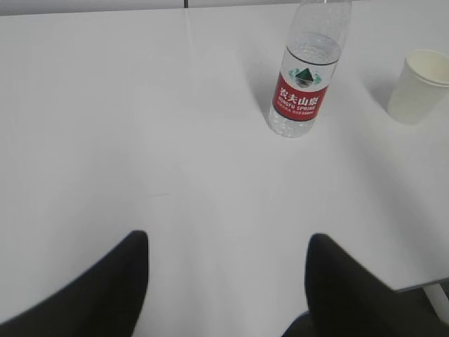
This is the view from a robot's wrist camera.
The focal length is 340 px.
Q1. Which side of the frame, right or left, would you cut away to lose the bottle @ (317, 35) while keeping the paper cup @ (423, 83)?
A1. Left

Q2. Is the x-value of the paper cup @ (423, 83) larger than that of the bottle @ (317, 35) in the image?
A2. Yes

